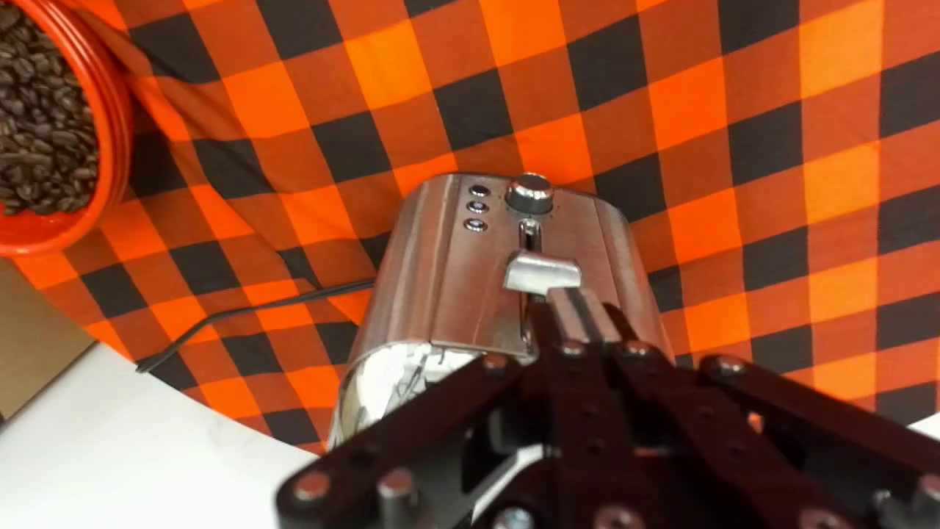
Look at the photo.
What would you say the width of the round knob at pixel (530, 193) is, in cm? 2.4 centimeters
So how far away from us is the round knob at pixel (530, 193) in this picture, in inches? 11.5 inches
